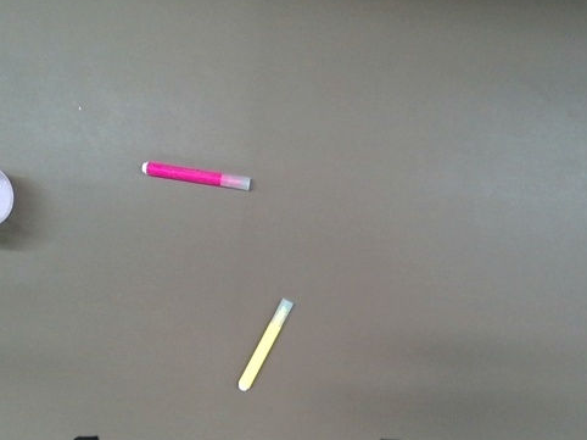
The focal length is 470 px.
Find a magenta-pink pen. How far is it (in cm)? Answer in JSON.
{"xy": [157, 170], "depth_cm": 58.0}
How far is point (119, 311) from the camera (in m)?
0.615
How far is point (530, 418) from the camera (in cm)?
63.3
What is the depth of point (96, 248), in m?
0.603
